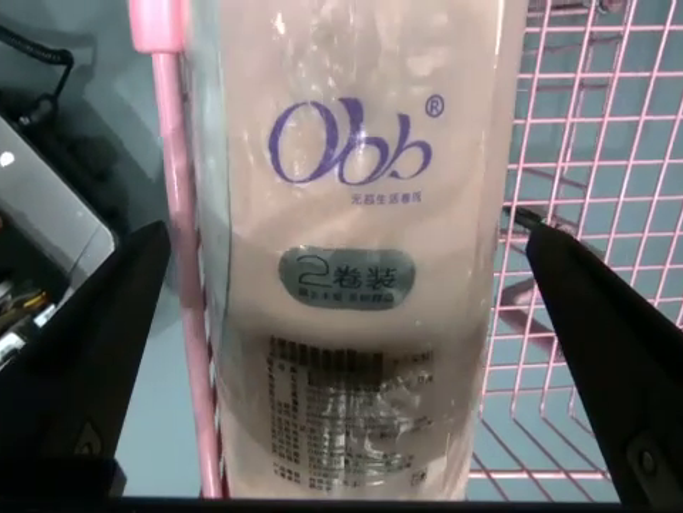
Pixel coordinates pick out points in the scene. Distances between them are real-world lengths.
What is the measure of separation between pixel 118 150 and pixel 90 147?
47 millimetres

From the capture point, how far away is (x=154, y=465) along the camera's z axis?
1.002 meters

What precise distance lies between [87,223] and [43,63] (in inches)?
11.86

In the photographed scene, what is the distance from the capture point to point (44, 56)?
63.9 cm

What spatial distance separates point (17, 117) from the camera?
581 millimetres

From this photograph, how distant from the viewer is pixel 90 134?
0.760 m

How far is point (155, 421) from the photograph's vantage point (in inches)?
37.52

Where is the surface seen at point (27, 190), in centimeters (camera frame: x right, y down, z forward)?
(-40.9, -8.6, 58.3)

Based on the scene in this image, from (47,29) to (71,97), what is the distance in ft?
0.340

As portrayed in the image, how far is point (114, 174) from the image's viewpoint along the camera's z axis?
78.9 centimetres

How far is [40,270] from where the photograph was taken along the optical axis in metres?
0.619

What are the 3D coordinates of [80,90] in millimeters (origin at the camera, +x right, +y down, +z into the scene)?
(-426, -271, 736)

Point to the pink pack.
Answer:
(346,355)

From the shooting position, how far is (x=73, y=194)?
59.6cm
